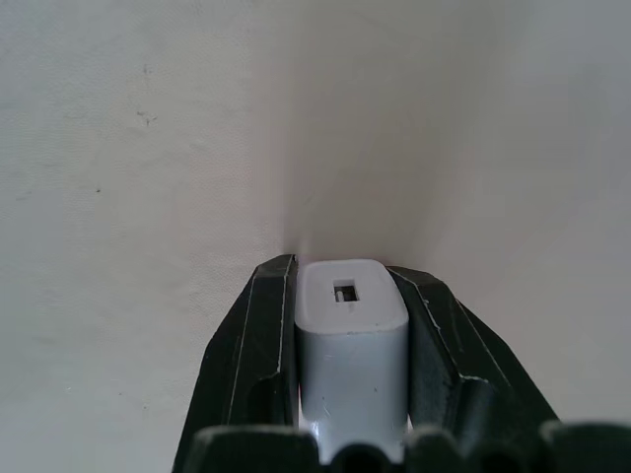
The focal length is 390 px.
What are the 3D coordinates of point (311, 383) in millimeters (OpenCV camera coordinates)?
(0, 29, 77)

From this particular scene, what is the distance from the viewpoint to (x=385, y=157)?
3.72 inches

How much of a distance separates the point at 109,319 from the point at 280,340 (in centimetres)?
7.2

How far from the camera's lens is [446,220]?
0.326ft

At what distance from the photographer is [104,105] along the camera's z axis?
3.65 inches

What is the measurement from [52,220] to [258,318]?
0.227ft

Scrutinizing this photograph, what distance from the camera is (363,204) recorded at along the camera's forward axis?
9.9 centimetres

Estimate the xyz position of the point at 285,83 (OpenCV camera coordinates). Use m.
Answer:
(-0.006, -0.035, 0.089)

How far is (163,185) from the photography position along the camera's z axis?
99mm

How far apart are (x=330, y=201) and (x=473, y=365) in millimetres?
51

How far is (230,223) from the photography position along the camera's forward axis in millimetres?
102

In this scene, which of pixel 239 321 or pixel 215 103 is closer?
pixel 239 321

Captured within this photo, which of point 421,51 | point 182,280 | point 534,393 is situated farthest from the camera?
point 182,280

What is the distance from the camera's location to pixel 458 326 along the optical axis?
6.9 cm

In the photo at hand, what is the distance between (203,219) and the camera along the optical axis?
102 millimetres

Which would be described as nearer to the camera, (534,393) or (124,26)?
(534,393)

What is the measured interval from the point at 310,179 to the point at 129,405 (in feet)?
0.313

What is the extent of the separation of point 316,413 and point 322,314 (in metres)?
0.020

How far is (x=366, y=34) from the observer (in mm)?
85

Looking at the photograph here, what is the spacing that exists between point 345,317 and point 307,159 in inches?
1.58

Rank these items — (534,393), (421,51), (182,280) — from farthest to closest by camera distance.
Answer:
(182,280) → (421,51) → (534,393)

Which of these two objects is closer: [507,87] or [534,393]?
[534,393]

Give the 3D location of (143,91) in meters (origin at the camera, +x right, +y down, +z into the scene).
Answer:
(-0.039, -0.034, 0.092)
